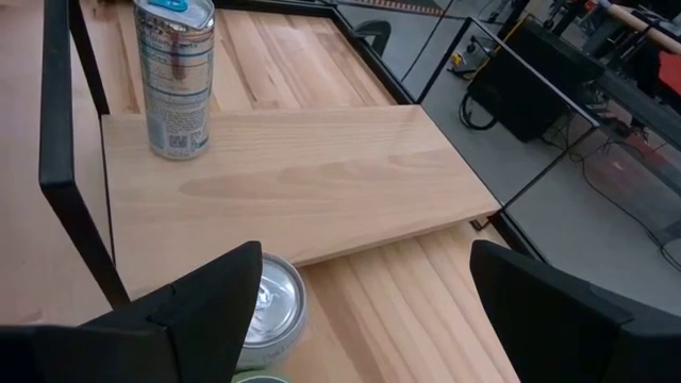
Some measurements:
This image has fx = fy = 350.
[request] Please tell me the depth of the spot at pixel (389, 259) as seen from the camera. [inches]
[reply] Roughly 14.9 in.
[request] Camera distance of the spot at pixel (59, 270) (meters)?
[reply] About 0.271 m.
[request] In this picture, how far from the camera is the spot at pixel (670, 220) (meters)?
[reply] The depth is 2.330 m.
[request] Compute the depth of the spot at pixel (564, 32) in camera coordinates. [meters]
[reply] Somewhere near 2.614 m.
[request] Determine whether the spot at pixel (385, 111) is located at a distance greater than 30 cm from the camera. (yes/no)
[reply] Yes.
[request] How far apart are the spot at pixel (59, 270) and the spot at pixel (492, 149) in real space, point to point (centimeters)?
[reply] I'd say 228.9 cm.
